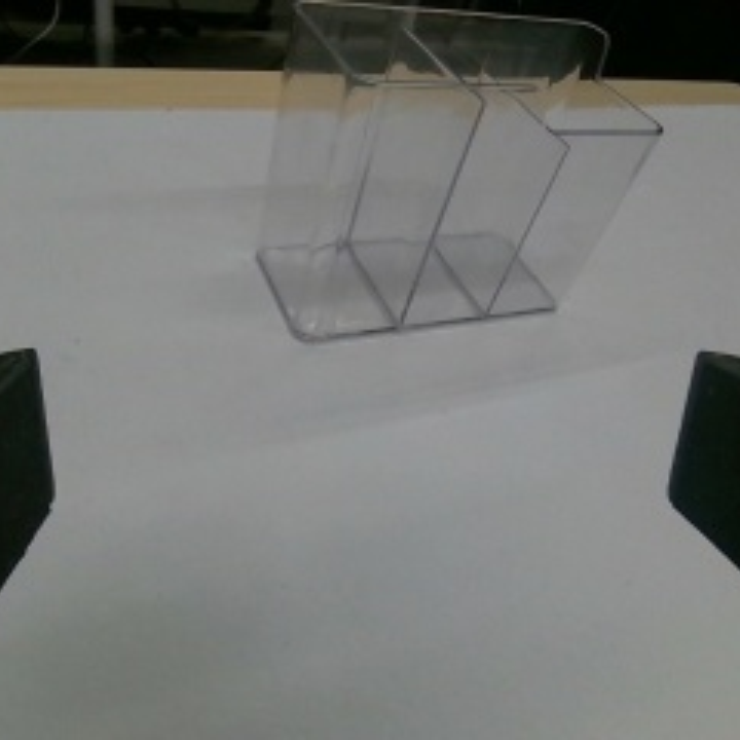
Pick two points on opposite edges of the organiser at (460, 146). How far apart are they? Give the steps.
Actual span ≈ 14.1 cm
Edges: (270, 166), (624, 196)
Span in pixels = sqrt((624 - 270)^2 + (196 - 166)^2) = 355 px
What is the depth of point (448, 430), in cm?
23.8
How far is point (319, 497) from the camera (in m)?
0.208
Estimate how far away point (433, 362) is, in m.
0.261
